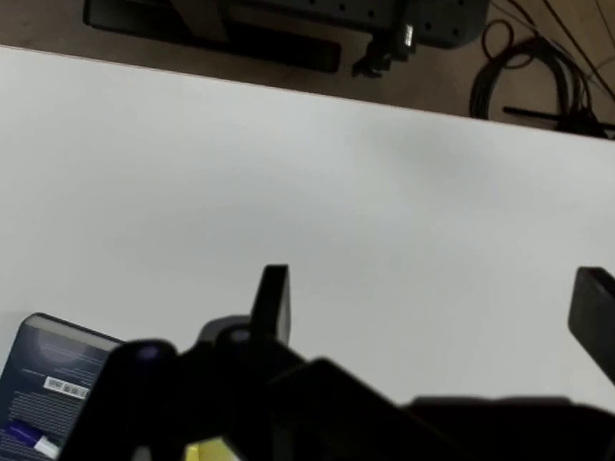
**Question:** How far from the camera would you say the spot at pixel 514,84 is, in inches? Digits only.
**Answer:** 56.7

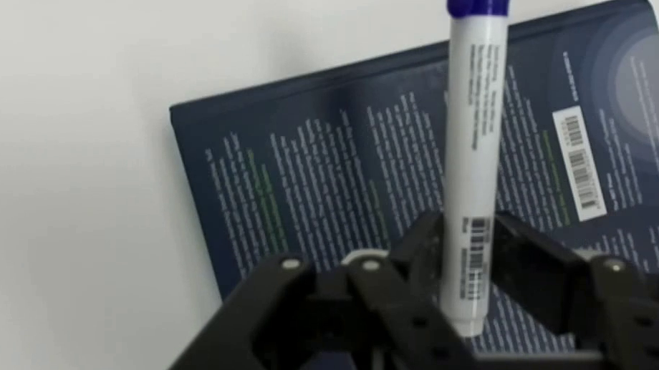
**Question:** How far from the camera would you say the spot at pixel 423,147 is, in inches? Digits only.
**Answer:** 9.5

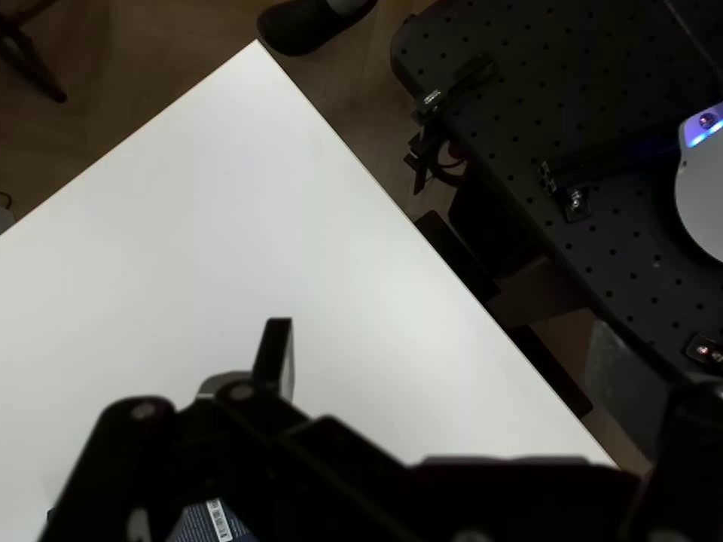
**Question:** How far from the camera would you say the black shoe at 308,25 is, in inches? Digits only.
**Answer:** 48.9

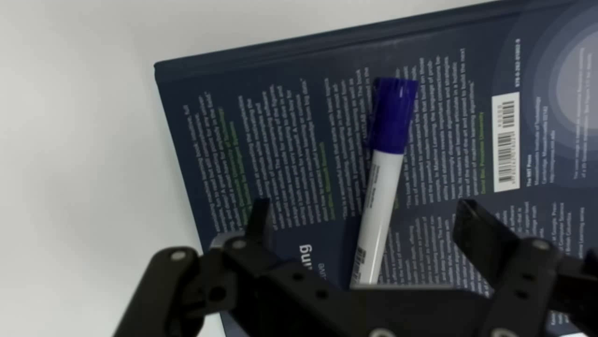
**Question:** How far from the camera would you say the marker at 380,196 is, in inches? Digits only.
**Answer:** 7.0

